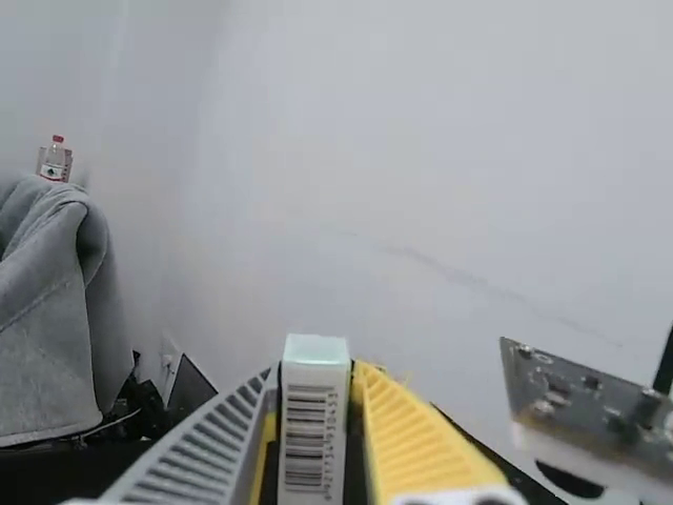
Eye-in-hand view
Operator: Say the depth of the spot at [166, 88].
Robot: 138 cm
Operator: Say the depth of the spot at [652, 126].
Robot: 53 cm
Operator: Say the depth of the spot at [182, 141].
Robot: 129 cm
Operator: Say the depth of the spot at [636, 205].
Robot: 54 cm
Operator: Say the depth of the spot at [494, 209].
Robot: 67 cm
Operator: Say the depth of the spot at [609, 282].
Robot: 56 cm
